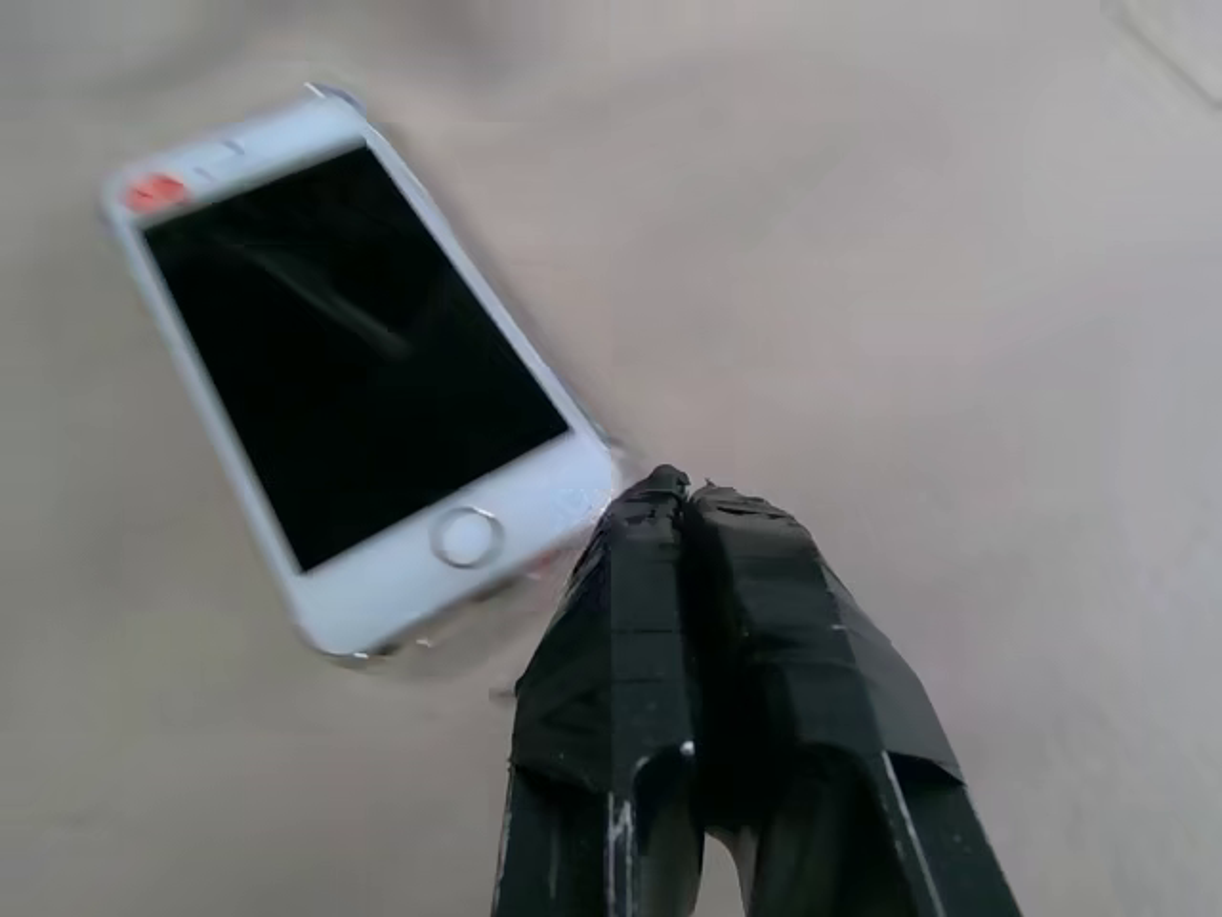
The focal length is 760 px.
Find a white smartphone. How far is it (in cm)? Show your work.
Location: (468, 457)
Endpoints: (209, 430), (491, 289)
Span in pixels = sqrt((491 - 209)^2 + (430 - 289)^2) = 315 px
Physical span ≈ 6.1 cm
Distance from the camera = focal length * physical span / span in pixels = 760 * 6.1 / 315 = 14.7 cm
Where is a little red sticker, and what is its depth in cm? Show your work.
Location: (155, 191)
Endpoints: (127, 200), (182, 183)
Span in pixels = sqrt((182 - 127)^2 + (200 - 183)^2) = 58 px
Physical span ≈ 1.3 cm
Distance from the camera = focal length * physical span / span in pixels = 760 * 1.3 / 58 = 17.0 cm
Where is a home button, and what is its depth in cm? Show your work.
Location: (468, 535)
Endpoints: (438, 523), (497, 553)
Span in pixels = sqrt((497 - 438)^2 + (553 - 523)^2) = 66 px
Physical span ≈ 1.2 cm
Distance from the camera = focal length * physical span / span in pixels = 760 * 1.2 / 66 = 13.8 cm
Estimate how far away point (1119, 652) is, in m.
0.12
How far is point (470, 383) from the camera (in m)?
0.15
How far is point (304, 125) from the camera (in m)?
0.18
